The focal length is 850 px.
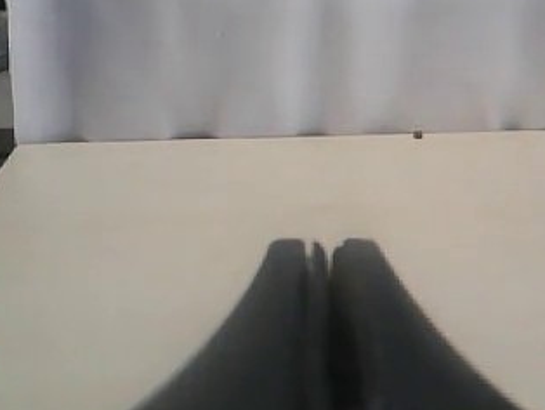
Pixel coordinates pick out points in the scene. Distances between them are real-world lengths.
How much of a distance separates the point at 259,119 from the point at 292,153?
0.045m

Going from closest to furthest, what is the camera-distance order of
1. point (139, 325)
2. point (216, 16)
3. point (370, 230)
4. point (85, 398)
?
point (85, 398)
point (139, 325)
point (370, 230)
point (216, 16)

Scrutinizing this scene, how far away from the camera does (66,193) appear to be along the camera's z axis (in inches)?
24.79

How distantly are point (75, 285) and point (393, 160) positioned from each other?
25.5 centimetres

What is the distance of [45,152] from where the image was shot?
0.694 metres

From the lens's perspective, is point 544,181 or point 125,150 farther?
point 125,150

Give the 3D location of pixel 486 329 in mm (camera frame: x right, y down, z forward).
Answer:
(116, 67, 465)

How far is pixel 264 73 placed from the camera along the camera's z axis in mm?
670

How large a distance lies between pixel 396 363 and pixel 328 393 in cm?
2.3

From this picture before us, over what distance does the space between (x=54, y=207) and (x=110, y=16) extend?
0.151 meters

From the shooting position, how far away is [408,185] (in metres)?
0.615

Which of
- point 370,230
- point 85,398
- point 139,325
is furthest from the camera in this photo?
point 370,230

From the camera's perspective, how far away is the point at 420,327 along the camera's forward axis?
93mm

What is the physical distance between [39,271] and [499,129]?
1.219 ft

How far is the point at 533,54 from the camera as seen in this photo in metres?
0.653

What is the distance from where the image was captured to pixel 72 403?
43.5cm

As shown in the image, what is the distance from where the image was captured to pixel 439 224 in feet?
1.850

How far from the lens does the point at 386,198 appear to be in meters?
0.599

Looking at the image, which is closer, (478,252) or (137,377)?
(137,377)

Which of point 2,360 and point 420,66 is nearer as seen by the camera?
point 2,360

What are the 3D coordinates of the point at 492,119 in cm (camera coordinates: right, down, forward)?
(17.9, -6.9, 68.3)

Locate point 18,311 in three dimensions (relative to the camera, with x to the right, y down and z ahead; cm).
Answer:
(-14.2, 5.8, 50.4)

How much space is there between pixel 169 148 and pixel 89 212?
107 millimetres
